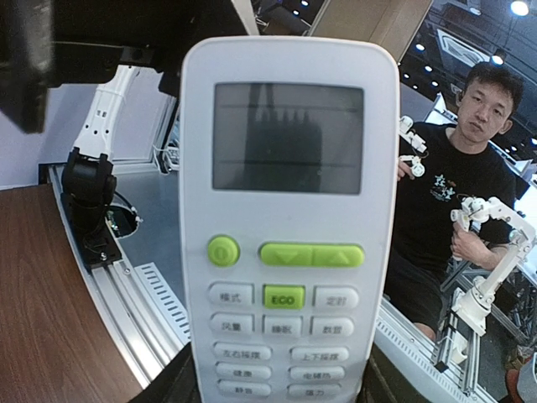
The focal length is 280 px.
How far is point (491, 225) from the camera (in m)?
0.726
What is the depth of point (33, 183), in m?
0.478
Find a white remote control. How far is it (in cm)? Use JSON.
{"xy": [289, 119], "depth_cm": 6.3}
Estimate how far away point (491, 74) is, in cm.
62.7
